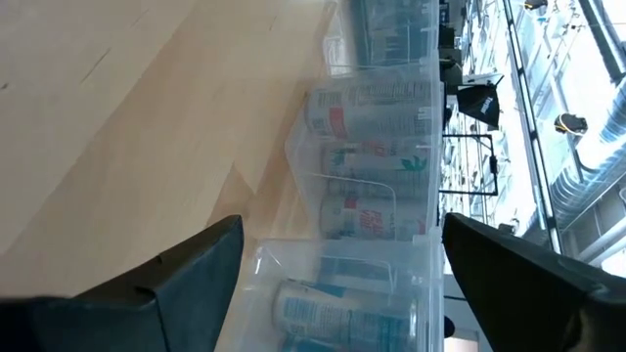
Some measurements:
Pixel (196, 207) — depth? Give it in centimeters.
Around 19.5 centimeters
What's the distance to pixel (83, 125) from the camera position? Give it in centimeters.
Around 12.7 centimeters
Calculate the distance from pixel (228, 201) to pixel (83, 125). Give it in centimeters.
Around 11.2 centimeters
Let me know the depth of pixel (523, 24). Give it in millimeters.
Around 3808 millimeters
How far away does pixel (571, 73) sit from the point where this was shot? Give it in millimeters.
Around 3316 millimeters
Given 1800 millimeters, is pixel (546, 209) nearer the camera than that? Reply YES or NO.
NO
